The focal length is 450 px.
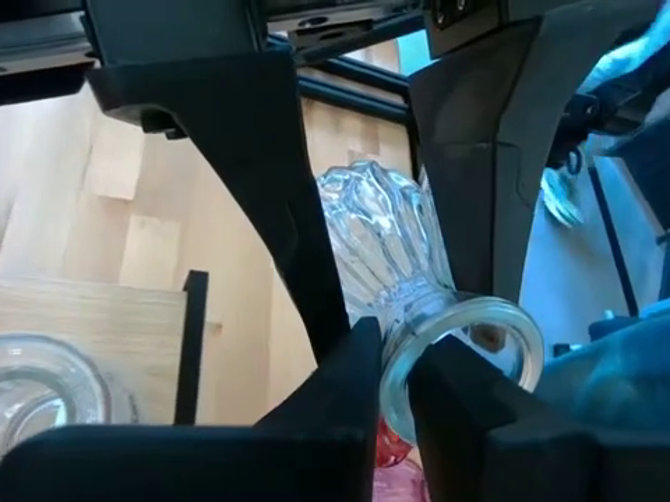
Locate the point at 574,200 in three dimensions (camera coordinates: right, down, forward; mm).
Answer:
(1250, -266, 2316)

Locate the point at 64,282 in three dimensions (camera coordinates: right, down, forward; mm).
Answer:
(-155, 18, 262)

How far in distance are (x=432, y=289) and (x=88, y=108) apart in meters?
0.472

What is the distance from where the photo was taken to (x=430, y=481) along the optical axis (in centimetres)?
8.2

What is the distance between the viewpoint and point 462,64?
0.099m

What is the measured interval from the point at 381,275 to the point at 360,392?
0.061 metres

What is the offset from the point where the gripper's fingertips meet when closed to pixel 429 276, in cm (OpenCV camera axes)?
(1.2, -1.3, 1.2)

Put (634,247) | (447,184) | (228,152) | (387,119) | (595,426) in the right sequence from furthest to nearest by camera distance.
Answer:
1. (634,247)
2. (595,426)
3. (387,119)
4. (447,184)
5. (228,152)

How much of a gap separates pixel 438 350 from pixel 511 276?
3.3 centimetres

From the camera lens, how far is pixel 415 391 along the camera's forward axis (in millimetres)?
90

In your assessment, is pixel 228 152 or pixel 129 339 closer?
pixel 228 152

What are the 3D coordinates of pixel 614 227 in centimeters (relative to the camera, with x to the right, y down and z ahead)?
(150.1, -12.3, 236.7)

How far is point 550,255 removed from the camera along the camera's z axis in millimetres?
2062

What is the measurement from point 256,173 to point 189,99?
0.055 ft

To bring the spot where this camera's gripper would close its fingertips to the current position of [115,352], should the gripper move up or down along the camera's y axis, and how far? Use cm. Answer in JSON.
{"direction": "down", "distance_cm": 3.7}

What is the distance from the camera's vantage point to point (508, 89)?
90 mm

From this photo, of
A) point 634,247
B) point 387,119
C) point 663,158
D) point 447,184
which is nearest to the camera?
point 447,184

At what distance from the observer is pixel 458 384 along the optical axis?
0.231ft

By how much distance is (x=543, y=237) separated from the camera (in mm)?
2093

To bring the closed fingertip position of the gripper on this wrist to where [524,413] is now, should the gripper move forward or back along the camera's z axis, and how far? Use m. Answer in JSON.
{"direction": "back", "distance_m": 0.049}

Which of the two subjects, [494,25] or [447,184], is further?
[447,184]

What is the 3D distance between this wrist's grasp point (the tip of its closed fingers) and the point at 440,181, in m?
0.040

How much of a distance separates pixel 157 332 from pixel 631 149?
331.6 cm

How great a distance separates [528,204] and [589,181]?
8.977 feet

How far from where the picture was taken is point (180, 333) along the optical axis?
0.275 metres

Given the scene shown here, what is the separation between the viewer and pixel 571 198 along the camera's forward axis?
2.306 meters
